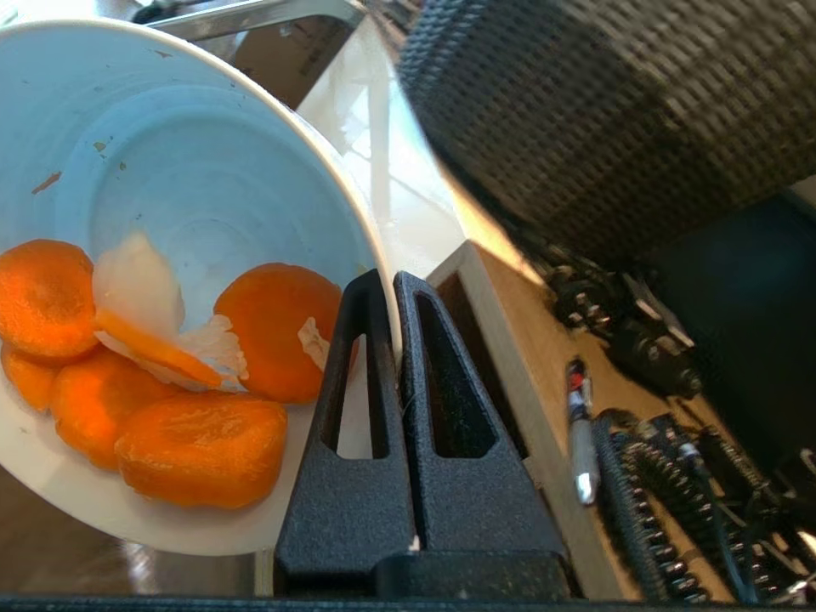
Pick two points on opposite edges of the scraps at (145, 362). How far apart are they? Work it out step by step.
Physical size ≈ 6.3 cm
Endpoints: (120, 474), (168, 260)
Apparent size = sqrt((168 - 120)^2 + (474 - 260)^2) = 219 px
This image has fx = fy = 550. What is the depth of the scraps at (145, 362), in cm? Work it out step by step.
Distance = focal length * physical size / apparent size = 550 * 6.3 / 219 = 15.8 cm
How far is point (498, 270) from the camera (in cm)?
39.8
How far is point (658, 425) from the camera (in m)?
0.345
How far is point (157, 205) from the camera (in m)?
0.166
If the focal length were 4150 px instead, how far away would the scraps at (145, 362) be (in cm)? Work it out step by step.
Distance = focal length * physical size / apparent size = 4150 * 6.3 / 219 = 119.4 cm
